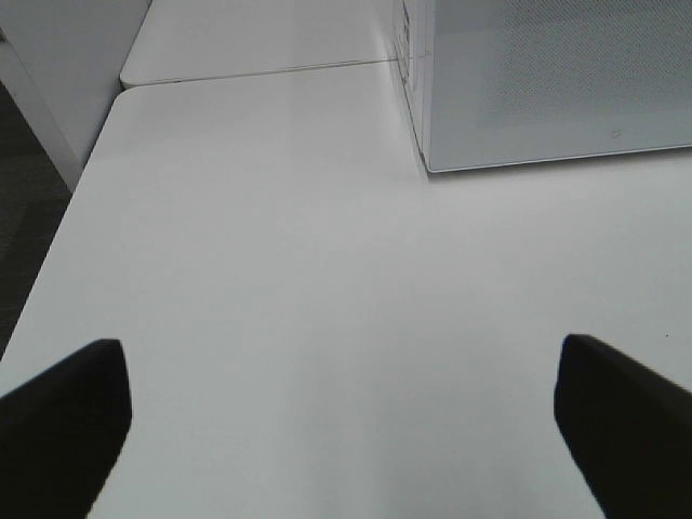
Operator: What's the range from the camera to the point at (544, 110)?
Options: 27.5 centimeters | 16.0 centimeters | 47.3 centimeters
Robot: 47.3 centimeters
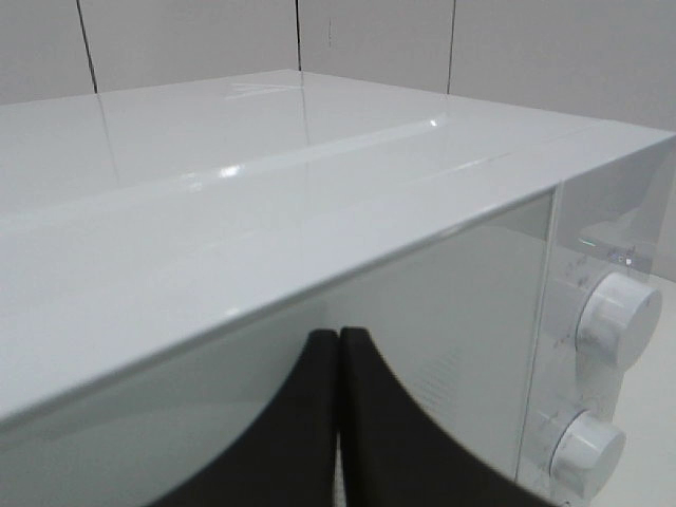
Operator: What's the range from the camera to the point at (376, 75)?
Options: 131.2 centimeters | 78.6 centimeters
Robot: 78.6 centimeters
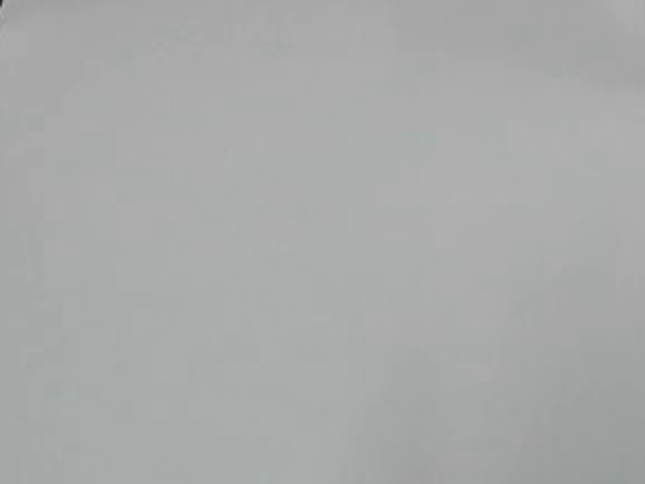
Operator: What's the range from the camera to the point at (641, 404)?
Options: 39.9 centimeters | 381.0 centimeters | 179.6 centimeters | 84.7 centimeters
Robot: 39.9 centimeters
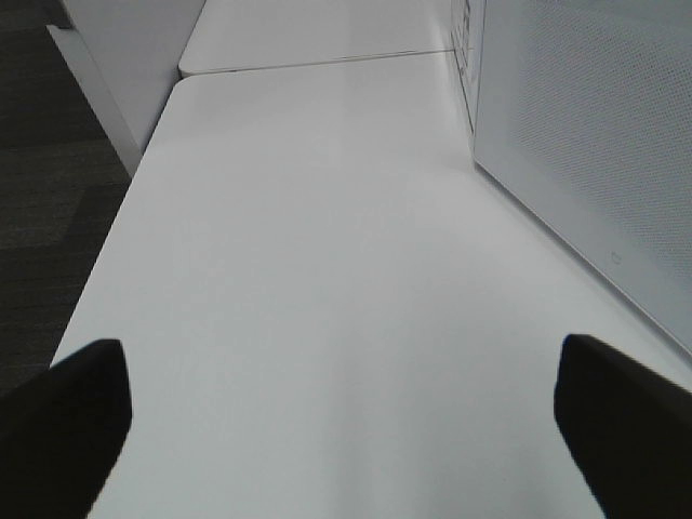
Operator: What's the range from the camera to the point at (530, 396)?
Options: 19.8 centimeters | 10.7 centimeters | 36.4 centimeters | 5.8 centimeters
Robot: 36.4 centimeters
